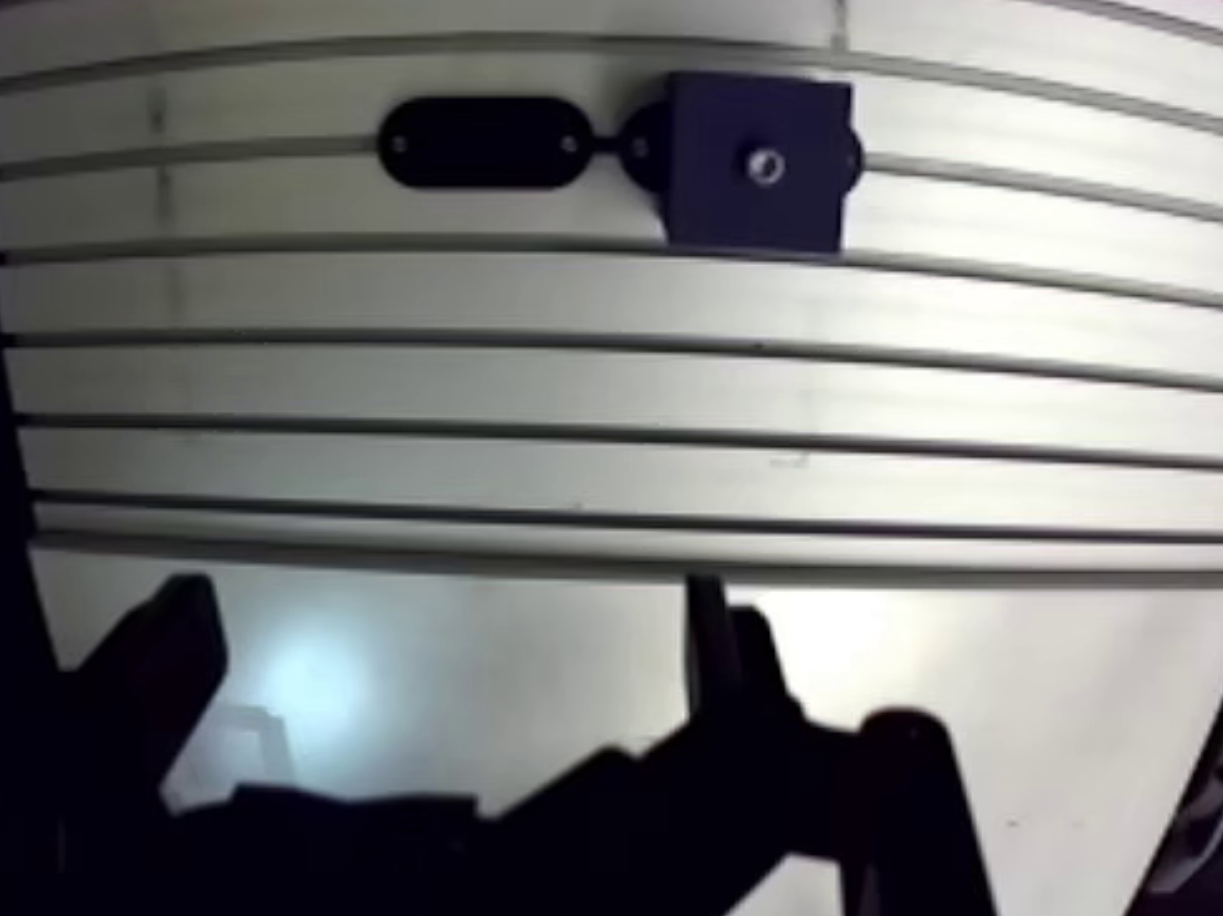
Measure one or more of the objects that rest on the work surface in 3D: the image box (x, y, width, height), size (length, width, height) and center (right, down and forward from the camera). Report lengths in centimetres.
- black oval plate: [377, 96, 219, 93]; [10.2, 4.2, 2.2]; [-6.0, -15.3, 44.1] cm

